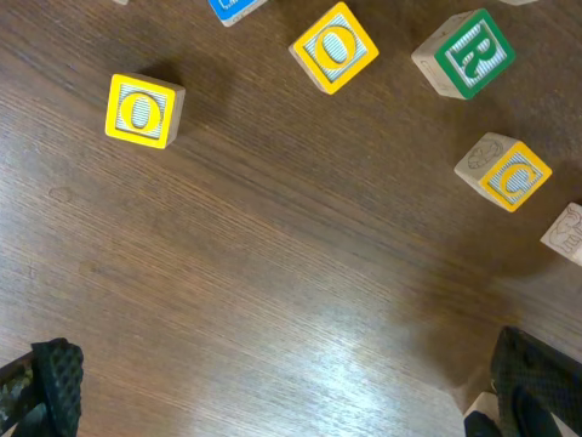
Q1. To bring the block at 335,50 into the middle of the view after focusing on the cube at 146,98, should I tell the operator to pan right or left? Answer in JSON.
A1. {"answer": "right"}

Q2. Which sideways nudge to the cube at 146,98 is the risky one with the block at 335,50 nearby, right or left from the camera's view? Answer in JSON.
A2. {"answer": "right"}

